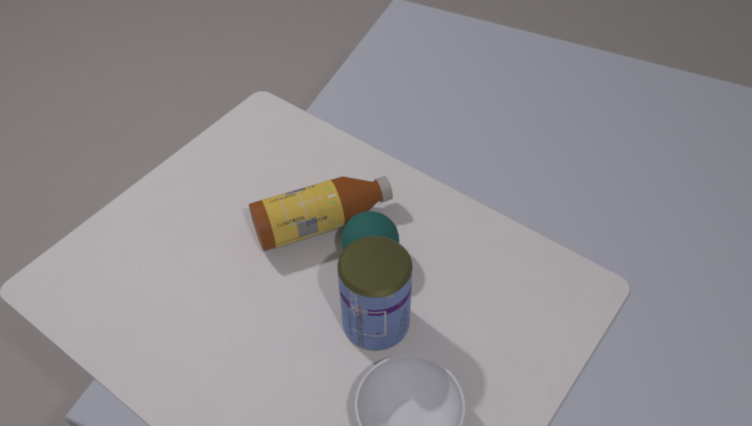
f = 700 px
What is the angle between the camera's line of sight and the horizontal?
50°

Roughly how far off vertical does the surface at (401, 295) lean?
0°

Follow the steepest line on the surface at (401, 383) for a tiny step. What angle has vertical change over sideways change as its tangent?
39°

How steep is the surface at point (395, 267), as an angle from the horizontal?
0°

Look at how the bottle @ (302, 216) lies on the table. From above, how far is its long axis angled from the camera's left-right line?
22°

